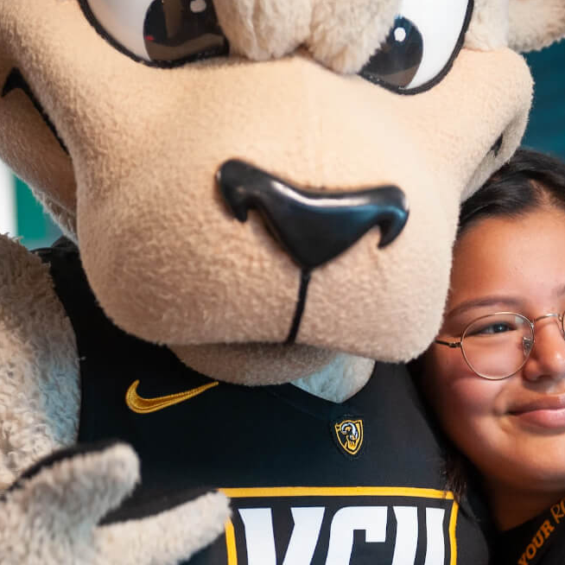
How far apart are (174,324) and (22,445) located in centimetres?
15

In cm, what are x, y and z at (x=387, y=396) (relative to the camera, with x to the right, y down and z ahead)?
(9, 10, 90)

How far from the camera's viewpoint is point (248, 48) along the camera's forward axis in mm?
646

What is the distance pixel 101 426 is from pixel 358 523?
208 mm

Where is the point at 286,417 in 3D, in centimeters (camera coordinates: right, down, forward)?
(0, 10, 80)

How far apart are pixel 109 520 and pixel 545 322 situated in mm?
520

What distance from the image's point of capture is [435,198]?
0.67m

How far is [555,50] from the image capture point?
3.95 meters

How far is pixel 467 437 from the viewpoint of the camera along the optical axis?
96cm

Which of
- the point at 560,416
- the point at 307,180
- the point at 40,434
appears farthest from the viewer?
the point at 560,416

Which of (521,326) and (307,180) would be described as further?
(521,326)

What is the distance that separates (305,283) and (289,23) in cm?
16

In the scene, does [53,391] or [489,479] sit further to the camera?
[489,479]

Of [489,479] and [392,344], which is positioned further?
[489,479]

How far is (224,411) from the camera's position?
0.78m

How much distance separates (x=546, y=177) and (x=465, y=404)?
262mm

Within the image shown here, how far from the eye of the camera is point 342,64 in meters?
0.66

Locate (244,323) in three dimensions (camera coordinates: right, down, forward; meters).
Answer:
(-0.02, 0.02, 0.62)

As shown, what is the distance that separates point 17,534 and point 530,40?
580 millimetres

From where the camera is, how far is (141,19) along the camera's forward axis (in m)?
0.67

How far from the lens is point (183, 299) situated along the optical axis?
0.61 meters

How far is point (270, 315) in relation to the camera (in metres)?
0.61

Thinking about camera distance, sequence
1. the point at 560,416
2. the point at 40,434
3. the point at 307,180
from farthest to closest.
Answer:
the point at 560,416 > the point at 40,434 > the point at 307,180
